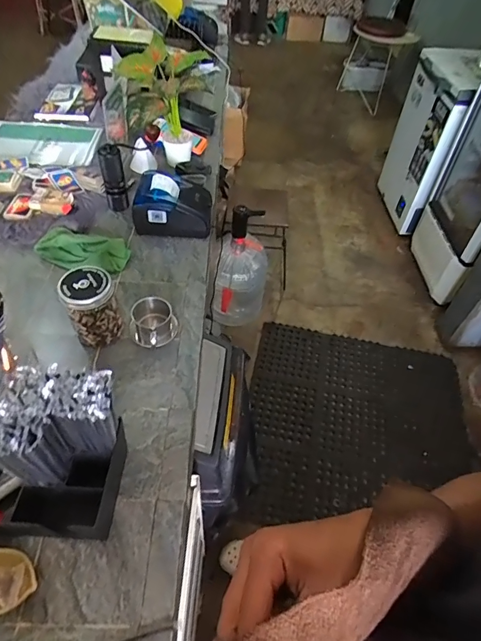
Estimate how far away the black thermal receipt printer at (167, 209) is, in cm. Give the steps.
Endpoints: (132, 204), (212, 204)
True size: about 19.1 cm
Apparent size = 212 - 132 = 80 px
Focal length: about 400 px
Distance from the camera = focal length * true size / apparent size = 400 * 19.1 / 80 = 95.5 cm
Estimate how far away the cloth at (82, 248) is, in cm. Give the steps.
Endpoints: (36, 243), (129, 260)
True size: about 21.0 cm
Apparent size = sqrt((129 - 36)^2 + (260 - 243)^2) = 95 px
Distance from the camera = focal length * true size / apparent size = 400 * 21.0 / 95 = 88.4 cm
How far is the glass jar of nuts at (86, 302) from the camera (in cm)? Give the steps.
Endpoints: (73, 268), (109, 344)
True size: about 15.5 cm
Apparent size = sqrt((109 - 73)^2 + (344 - 268)^2) = 84 px
Distance from the camera = focal length * true size / apparent size = 400 * 15.5 / 84 = 73.8 cm
